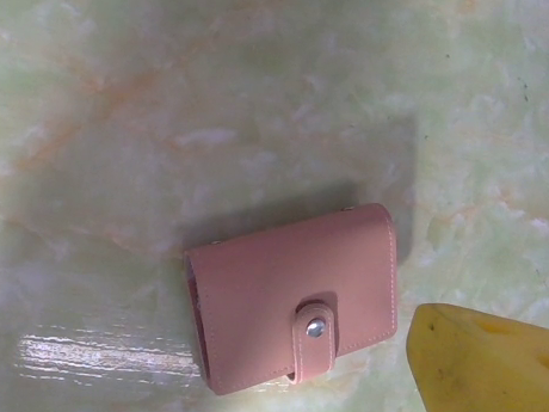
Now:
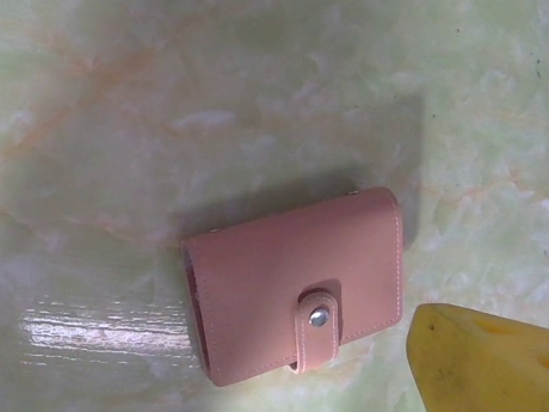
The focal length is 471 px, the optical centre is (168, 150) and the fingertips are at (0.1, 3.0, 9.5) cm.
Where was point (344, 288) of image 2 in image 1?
[340, 300]
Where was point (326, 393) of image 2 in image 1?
[324, 406]
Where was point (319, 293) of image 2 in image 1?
[316, 304]
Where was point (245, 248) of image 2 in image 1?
[245, 260]
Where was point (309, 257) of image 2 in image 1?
[306, 269]
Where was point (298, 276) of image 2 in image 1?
[296, 287]
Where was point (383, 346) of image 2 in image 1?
[379, 360]
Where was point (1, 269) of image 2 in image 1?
[12, 276]
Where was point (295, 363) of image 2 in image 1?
[293, 374]
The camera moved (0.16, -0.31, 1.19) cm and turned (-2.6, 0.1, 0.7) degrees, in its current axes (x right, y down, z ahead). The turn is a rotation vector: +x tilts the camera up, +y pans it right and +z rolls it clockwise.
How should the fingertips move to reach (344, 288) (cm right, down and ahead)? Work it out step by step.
In image 1: (340, 300)
Lens distortion: small
Without the rotation = (340, 300) rotated by (2.6, -0.1, -0.7) degrees = (338, 275)
Disparity in y = 275 − 288 = -13 px
Pixels from centre = 275 − 150 = 125 px
Depth = (focal length × move down − pixels from centre × move ahead) / disparity = (471 × (-0.31) − 125 × 1.19) / (-13) = (-146.01 − 148.75) / (-13) = -294.76 / (-13) = 22.7 cm
Right of the camera = (x − centre x) × depth / focal length = (344 − 168) × 22.7 / 471 = 8.5 cm
Down from the camera = (y − centre y) × depth / focal length = (288 − 150) × 22.7 / 471 = 6.7 cm
Offset = (right, down, depth) − fingertips = (8.5, 6.7, 22.7) − (0.1, 3.0, 9.5) = (8.4, 3.7, 13.2) cm
Between the fingers? no
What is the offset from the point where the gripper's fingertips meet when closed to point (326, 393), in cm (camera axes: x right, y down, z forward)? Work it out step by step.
In image 1: (324, 406)
Lens distortion: small
Without the rotation = (324, 406) rotated by (2.6, -0.1, -0.7) degrees = (322, 377)
Disparity in y = 377 − 393 = -16 px
Pixels from centre = 377 − 150 = 227 px
Depth = (focal length × move down − pixels from centre × move ahead) / disparity = (471 × (-0.31) − 227 × 1.19) / (-16) = (-146.01 − 270.13) / (-16) = -416.14 / (-16) = 26.0 cm
Right of the camera ≈ 8.8 cm
Down from the camera ≈ 13.6 cm
Offset = (right, down, depth) − fingertips = (8.8, 13.6, 26.0) − (0.1, 3.0, 9.5) = (8.7, 10.6, 16.5) cm
Between the fingers? no
